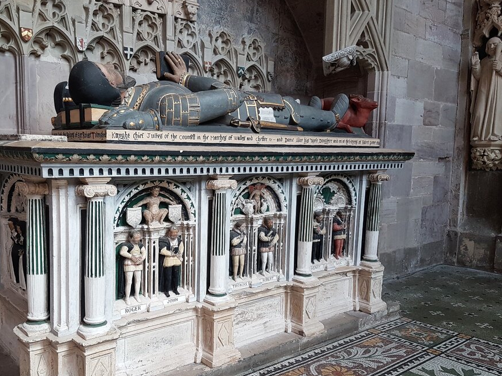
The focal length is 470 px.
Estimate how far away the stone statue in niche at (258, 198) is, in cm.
386.5
